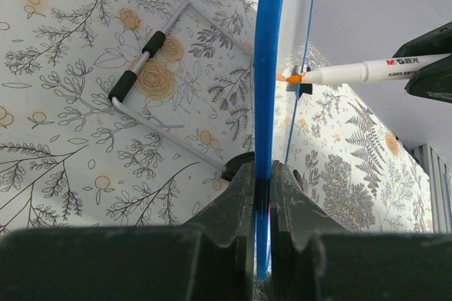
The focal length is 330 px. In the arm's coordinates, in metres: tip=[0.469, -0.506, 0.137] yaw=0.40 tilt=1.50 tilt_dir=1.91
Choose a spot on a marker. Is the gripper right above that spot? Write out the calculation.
Marker: pixel (395, 69)
Where the gripper would land: (152, 231)
Error right in the picture ≈ 0.023 m
Error up in the picture ≈ 0.036 m
Picture right, in the arm's axes = (cos(yaw), sin(yaw)) = (cos(0.40), sin(0.40)) = (0.921, 0.389)
Picture up, in the arm's axes = (-sin(yaw), cos(yaw)) = (-0.389, 0.921)
Move = error right · picture right + error up · picture up = 0.023 · (0.921, 0.389) + 0.036 · (-0.389, 0.921) = (0.007, 0.042) m
Target = tip + move = (0.469, -0.506) + (0.007, 0.042) = (0.476, -0.464) m
Distance to move = √(0.007² + 0.042²) = 0.043 m
Lined up (within 0.02 m)? 0.043 ≥ 0.02, so no
